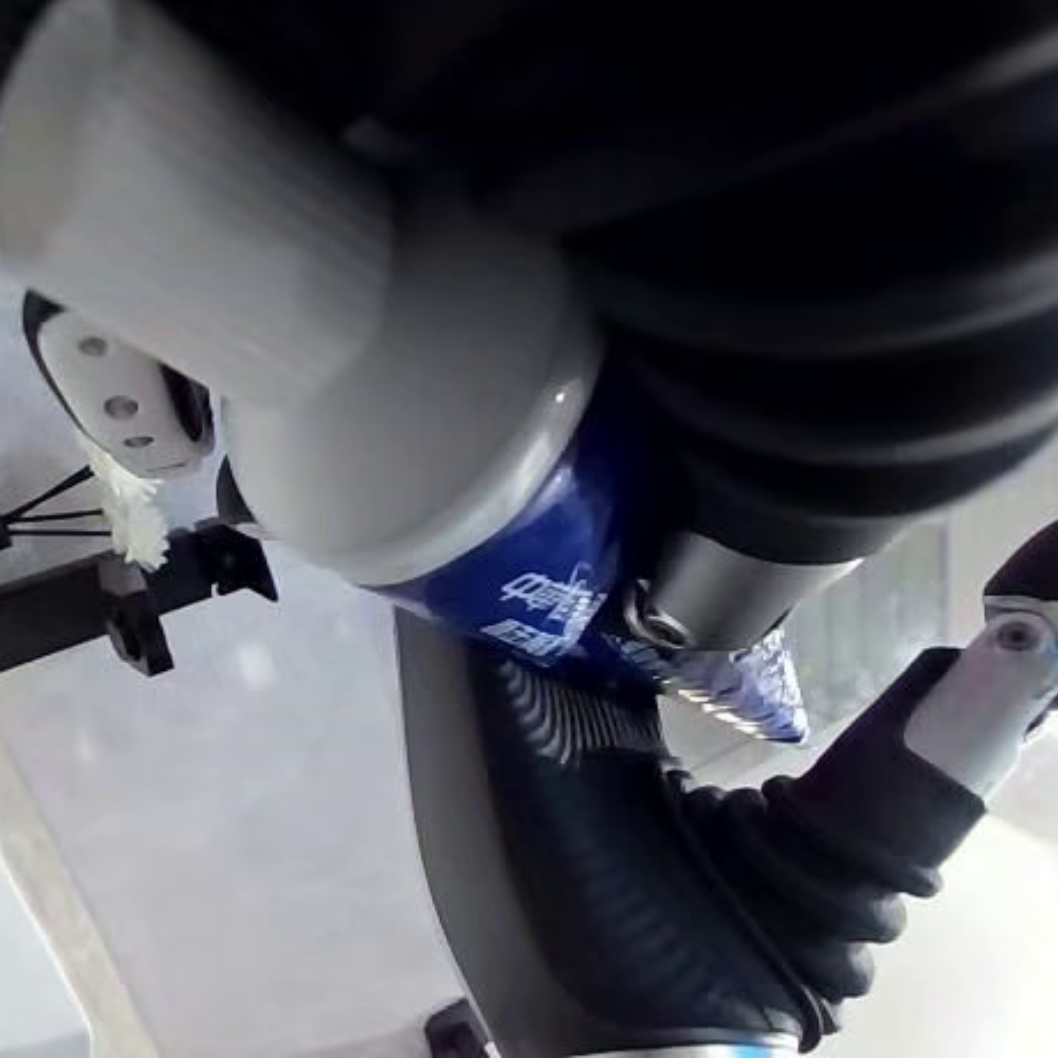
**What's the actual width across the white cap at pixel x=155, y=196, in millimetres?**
Around 22 millimetres

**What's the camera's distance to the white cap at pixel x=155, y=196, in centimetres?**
Around 5.1 centimetres

